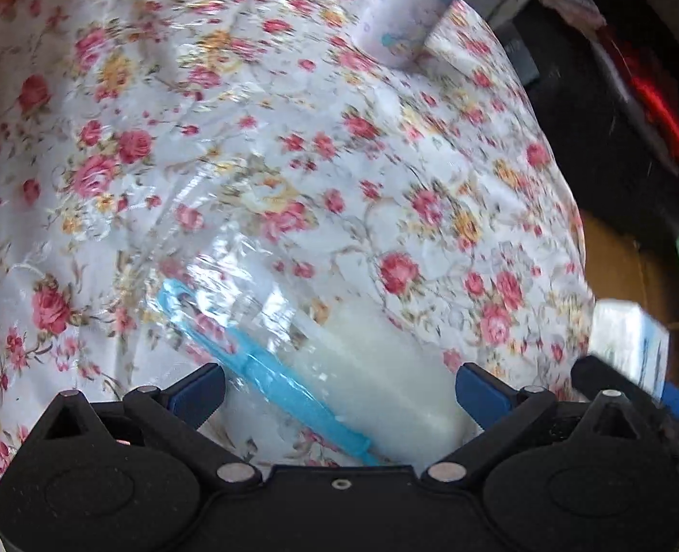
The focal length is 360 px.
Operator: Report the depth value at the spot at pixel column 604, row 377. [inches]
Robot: 4.3 in
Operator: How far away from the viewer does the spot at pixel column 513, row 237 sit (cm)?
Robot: 23.1 cm
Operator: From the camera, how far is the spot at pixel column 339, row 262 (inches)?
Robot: 7.1 in
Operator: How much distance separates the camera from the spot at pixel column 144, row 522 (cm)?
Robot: 4.0 cm
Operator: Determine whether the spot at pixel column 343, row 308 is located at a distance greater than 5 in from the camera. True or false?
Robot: True
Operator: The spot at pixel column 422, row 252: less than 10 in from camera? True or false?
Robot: True
